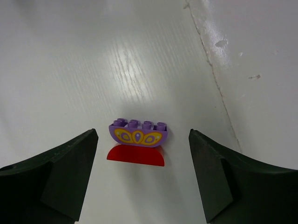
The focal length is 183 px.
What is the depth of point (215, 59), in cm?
20.4
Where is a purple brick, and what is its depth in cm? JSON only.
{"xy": [138, 134], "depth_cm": 19.5}
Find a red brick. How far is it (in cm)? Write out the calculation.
Pixel: (135, 156)
Endpoints: (109, 151), (163, 158)
Size in pixels = sqrt((163 - 109)^2 + (158 - 151)^2) = 54 px
True size ≈ 6.2 cm
Distance from the camera = focal length * true size / size in pixels = 183 * 6.2 / 54 = 21.0 cm
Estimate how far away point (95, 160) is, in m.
0.230
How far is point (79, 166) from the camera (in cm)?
11.5
